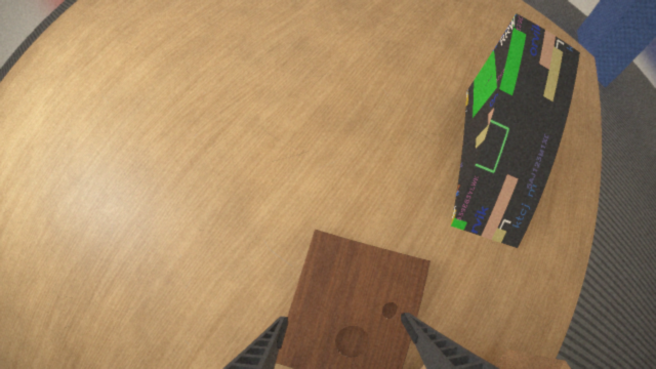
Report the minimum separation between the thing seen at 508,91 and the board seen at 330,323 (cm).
3.7
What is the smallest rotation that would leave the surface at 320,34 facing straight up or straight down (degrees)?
0
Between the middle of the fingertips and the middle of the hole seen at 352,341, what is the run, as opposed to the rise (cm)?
2.1
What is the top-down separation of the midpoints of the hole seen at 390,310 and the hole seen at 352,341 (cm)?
3.5
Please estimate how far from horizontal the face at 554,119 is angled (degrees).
36
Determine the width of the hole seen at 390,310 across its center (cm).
1.2
